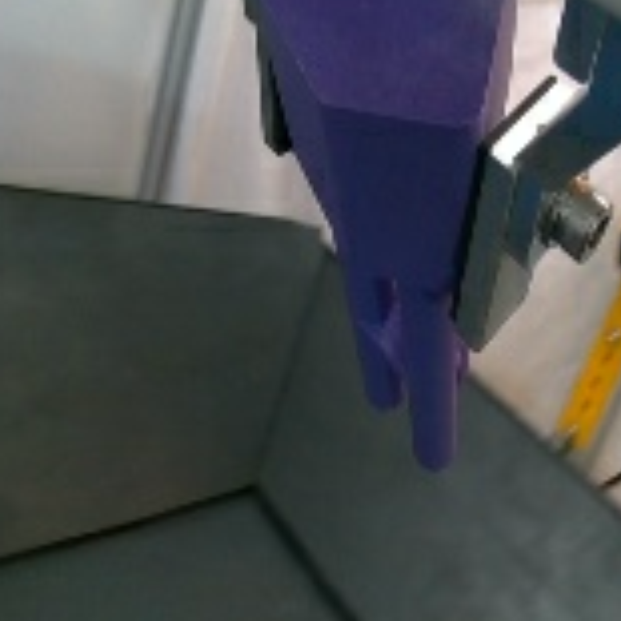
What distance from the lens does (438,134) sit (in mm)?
106

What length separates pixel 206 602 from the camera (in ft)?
1.628

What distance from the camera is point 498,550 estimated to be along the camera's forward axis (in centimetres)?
51.8

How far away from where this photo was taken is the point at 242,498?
1.981 ft

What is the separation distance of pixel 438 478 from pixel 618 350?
189mm

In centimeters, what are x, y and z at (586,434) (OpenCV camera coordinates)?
(26.4, 8.9, 58.1)

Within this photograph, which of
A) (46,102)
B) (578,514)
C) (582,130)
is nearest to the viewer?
(582,130)

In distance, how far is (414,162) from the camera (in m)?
0.110

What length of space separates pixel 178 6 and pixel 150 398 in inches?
25.39

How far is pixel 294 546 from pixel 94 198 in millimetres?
292

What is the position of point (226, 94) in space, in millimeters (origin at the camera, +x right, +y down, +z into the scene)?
(-134, -261, 1025)

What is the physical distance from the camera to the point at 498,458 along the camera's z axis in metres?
0.557

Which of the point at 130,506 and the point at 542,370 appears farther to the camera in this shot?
the point at 542,370

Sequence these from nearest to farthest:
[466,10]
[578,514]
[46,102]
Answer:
1. [466,10]
2. [578,514]
3. [46,102]

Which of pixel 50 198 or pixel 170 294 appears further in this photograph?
pixel 170 294

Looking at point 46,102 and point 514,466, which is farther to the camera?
point 46,102

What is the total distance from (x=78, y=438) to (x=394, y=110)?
451 mm

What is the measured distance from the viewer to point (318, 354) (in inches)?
26.17

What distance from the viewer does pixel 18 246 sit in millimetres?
493

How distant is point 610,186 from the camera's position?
59.9cm

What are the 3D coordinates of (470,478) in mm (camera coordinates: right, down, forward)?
(144, 114, 555)

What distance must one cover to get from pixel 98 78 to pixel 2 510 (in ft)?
2.350

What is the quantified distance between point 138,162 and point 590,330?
0.804 m
